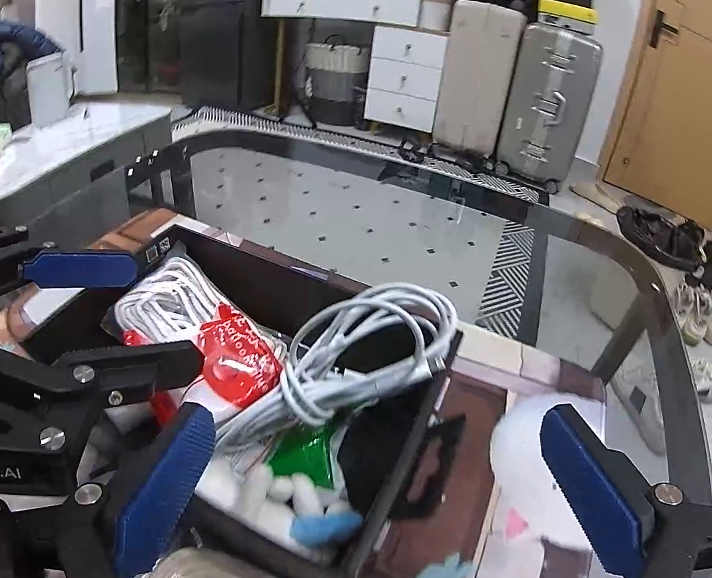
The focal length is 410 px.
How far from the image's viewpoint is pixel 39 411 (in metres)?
0.083

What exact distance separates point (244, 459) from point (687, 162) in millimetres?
2492

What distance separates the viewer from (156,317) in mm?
186

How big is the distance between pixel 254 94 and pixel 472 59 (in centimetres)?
125.6

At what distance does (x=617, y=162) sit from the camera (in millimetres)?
1850

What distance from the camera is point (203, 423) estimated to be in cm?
10.2

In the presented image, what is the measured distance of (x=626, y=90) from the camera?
160.2cm

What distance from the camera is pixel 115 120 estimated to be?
3.108ft

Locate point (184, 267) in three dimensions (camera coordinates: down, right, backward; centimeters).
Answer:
(-1.2, -9.5, -21.3)

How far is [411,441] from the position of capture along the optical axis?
0.133 meters

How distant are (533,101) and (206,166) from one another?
1427 mm

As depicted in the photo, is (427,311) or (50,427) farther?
(427,311)

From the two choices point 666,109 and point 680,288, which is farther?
point 666,109

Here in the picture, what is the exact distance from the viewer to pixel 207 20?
1.843m

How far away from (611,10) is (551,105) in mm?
798

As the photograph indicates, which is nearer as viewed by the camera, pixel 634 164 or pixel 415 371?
pixel 415 371

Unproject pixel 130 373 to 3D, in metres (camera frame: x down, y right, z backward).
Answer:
(0.026, -0.071, -0.113)

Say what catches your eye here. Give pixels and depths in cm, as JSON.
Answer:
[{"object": "green packet", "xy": [306, 455], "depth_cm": 17.3}]
